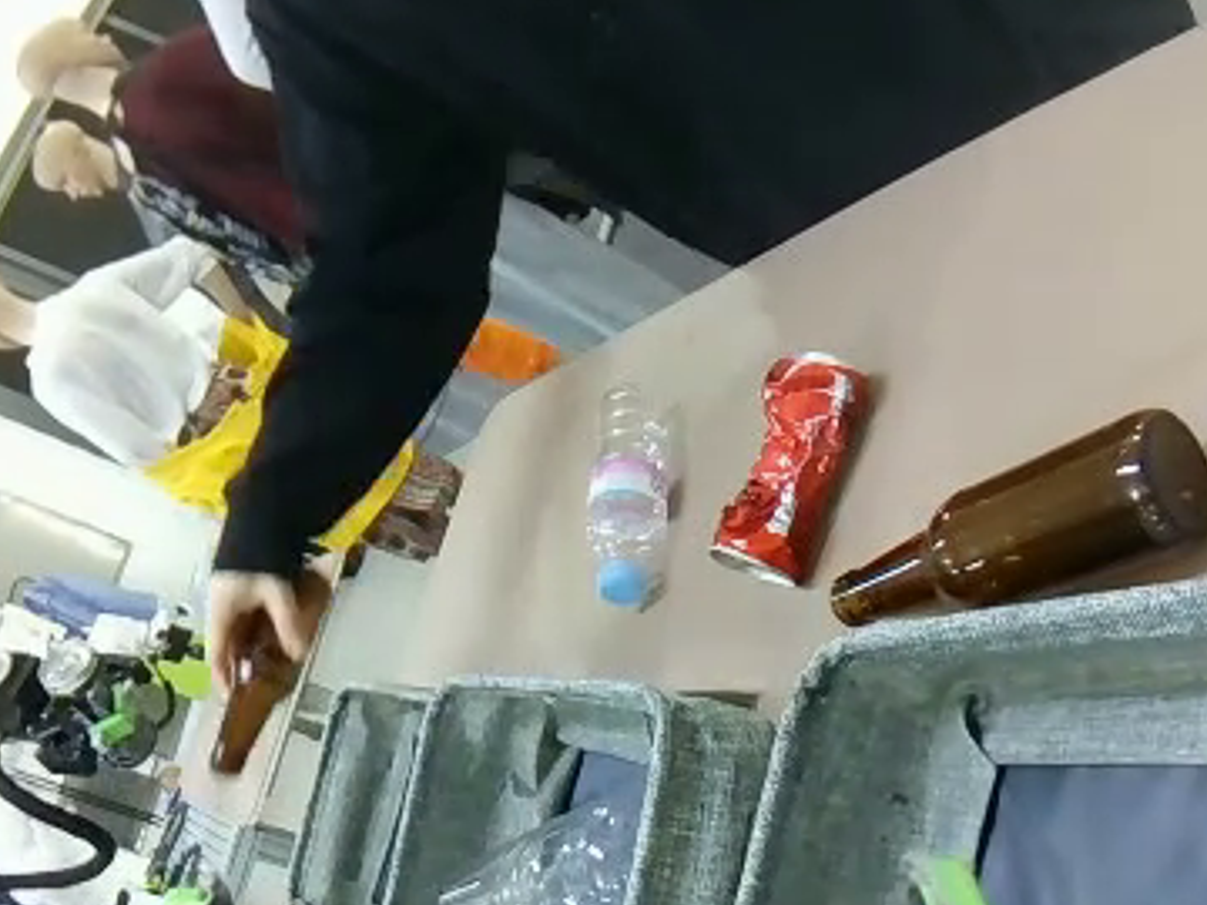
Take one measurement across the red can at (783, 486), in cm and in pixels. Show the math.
Physical size: about 12.7 cm
Endpoints: (754, 576), (827, 357)
Size in the image = sqrt((827 - 754)^2 + (576 - 357)^2) = 231 px
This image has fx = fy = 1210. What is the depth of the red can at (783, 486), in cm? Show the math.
Distance = focal length * physical size / size in the image = 1210 * 12.7 / 231 = 66.5 cm
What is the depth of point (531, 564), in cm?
103.5
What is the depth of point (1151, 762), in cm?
38.7
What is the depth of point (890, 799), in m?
0.483
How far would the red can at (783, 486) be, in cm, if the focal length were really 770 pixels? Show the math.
Distance = focal length * physical size / size in the image = 770 * 12.7 / 231 = 42.3 cm
